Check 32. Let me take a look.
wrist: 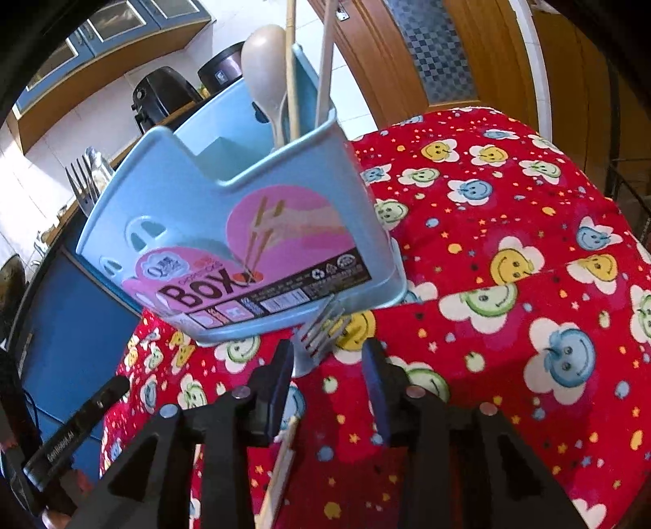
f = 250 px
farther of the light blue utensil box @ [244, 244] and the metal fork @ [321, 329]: the metal fork
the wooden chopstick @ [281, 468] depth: 97 millimetres
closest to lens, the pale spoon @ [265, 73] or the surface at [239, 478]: the surface at [239, 478]
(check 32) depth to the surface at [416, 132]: 230 millimetres
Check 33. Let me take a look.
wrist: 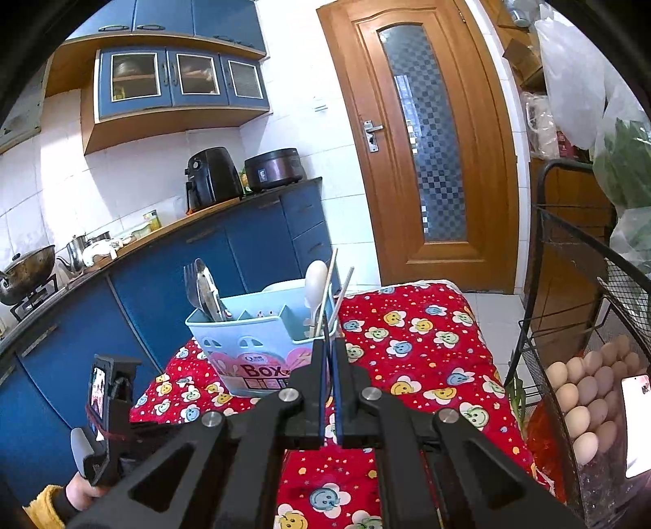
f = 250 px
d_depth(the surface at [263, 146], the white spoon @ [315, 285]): 1166 millimetres
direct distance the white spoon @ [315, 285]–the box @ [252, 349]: 105 millimetres
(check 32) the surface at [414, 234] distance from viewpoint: 166 millimetres
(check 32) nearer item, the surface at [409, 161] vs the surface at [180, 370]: the surface at [180, 370]
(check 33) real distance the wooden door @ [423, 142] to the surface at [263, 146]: 1012 millimetres
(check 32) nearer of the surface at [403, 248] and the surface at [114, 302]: the surface at [403, 248]
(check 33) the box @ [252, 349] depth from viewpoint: 271 millimetres
